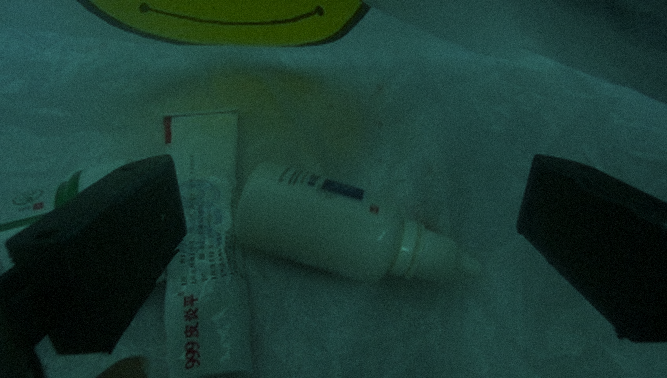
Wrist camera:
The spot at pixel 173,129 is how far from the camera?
14.8 centimetres

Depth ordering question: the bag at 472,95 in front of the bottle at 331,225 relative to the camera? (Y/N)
N

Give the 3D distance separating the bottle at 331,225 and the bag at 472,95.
12.6 centimetres

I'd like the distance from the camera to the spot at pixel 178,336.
10.0 centimetres

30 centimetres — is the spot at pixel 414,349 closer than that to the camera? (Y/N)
Y

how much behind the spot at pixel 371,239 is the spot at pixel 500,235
3.0 centimetres

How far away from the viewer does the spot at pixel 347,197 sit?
11.9 centimetres

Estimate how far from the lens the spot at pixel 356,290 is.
12.3 centimetres

